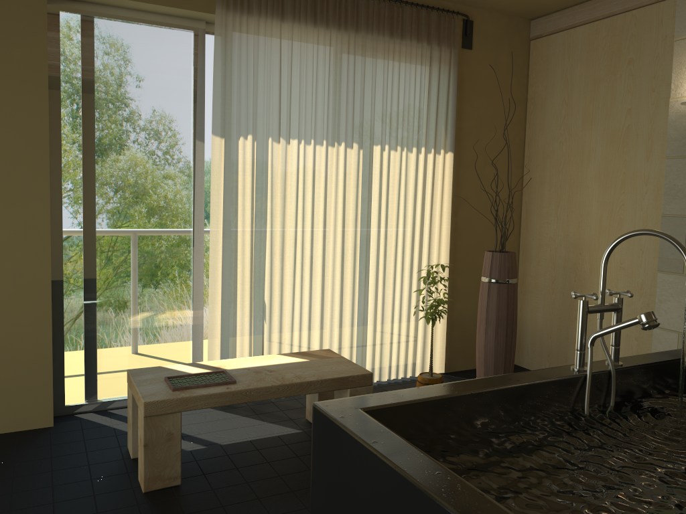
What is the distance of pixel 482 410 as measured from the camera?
1682 millimetres

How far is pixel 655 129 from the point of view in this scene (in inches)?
142

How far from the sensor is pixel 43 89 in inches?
121

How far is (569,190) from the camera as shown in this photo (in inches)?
165

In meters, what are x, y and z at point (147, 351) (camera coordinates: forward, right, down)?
(3.59, -1.18, 0.63)

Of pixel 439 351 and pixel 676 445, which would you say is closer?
pixel 676 445

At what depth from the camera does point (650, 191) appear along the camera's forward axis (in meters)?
3.64

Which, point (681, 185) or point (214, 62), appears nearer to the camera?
point (681, 185)

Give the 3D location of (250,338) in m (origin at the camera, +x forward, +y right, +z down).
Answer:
(3.65, -0.57, 0.56)

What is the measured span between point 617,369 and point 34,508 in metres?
2.28

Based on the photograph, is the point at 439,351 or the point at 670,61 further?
the point at 439,351

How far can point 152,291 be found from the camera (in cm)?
357

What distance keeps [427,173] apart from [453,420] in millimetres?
2701

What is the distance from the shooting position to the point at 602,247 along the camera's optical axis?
3955 millimetres

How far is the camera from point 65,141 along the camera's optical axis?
3.28m

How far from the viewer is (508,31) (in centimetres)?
441

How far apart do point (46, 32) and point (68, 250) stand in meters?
1.16

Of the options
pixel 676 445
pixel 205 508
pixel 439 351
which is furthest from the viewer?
pixel 439 351

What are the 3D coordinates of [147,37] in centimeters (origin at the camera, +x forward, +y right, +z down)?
(343, -113, -121)

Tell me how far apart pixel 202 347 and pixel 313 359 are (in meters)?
0.88

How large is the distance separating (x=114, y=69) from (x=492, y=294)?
8.40ft

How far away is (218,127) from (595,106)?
249cm

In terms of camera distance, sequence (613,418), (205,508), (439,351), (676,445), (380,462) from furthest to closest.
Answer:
(439,351), (205,508), (613,418), (676,445), (380,462)
